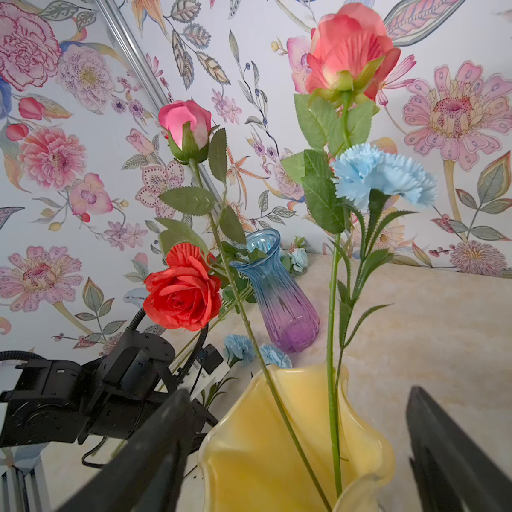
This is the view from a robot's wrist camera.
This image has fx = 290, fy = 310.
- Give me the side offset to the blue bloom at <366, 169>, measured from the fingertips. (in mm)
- Approximately 43 mm to the right.
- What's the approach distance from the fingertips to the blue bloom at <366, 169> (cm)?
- 12.7 cm from the fingertips.
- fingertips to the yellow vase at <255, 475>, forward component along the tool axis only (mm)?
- The yellow vase at <255, 475>: 74 mm.
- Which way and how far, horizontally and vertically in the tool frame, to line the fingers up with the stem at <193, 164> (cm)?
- It's 11.2 cm to the left and 2.6 cm up.
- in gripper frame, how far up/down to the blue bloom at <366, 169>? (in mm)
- Move 46 mm up.
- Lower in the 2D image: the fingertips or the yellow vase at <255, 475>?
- The yellow vase at <255, 475> is lower in the 2D image.
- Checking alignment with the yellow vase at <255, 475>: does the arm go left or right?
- From what I can see, left.
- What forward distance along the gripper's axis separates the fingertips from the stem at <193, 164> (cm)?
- 23.7 cm or so.
